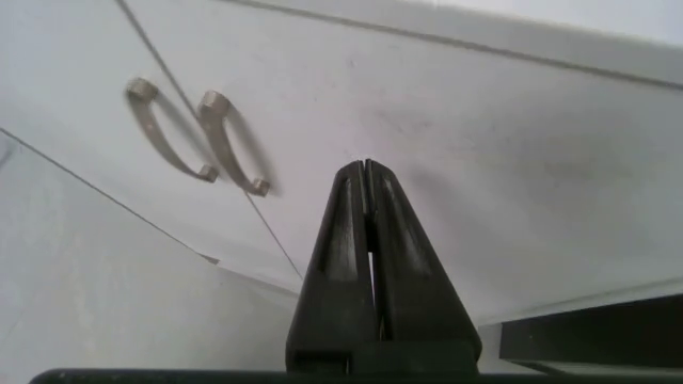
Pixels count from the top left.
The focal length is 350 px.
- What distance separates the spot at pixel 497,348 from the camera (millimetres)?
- 803 mm
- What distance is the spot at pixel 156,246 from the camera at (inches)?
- 32.3 in
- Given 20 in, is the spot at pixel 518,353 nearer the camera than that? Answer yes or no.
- no
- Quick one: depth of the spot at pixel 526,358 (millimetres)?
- 675 mm
